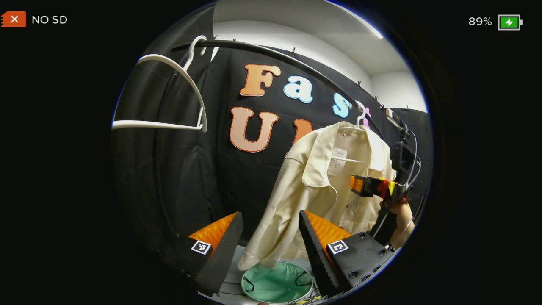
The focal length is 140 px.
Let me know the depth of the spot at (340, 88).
About 262 mm from the camera.
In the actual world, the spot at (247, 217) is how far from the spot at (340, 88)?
That's roughly 1175 mm.
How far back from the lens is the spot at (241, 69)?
It's roughly 812 mm from the lens.
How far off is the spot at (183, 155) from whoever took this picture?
Around 886 mm.
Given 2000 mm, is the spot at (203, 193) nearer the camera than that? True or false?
True
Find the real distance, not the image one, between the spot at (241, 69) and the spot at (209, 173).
Roughly 963 mm.
